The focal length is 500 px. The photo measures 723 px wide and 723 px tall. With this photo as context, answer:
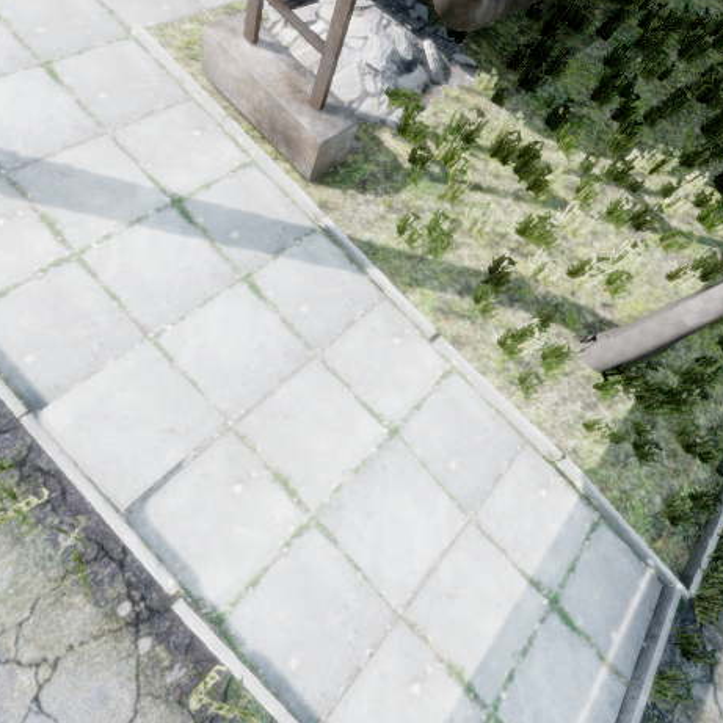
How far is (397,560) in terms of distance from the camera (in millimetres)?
4212

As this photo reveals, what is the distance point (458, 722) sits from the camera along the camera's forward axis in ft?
13.0

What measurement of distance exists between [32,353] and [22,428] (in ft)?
1.93

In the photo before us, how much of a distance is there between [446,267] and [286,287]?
1.82 metres

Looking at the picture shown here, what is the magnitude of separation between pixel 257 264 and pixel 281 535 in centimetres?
243

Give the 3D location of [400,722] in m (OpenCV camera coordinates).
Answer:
(0.29, 2.59, 3.86)

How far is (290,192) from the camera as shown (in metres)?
5.09

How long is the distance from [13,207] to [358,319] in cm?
316

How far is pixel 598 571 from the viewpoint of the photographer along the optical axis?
187 inches

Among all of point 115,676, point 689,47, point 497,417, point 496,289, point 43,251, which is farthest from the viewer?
point 689,47

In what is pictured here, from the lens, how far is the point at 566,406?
5.29 m

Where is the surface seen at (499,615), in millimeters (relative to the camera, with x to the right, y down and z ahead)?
(1152, 2090, 4340)

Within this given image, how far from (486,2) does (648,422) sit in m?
5.07

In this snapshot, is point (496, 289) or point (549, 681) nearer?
point (549, 681)

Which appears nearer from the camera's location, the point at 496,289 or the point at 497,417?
the point at 497,417

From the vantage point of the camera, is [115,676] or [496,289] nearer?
[115,676]

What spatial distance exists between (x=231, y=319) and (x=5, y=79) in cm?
322

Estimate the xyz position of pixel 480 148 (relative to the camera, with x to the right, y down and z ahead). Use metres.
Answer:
(1.56, -2.80, 6.33)

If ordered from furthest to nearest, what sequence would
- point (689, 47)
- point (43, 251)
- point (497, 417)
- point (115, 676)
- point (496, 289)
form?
point (689, 47) → point (496, 289) → point (497, 417) → point (43, 251) → point (115, 676)

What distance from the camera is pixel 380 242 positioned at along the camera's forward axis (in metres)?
5.31

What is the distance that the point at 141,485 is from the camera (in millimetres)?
3783

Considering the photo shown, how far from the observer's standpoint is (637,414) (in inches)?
219

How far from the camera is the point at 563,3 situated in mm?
7874
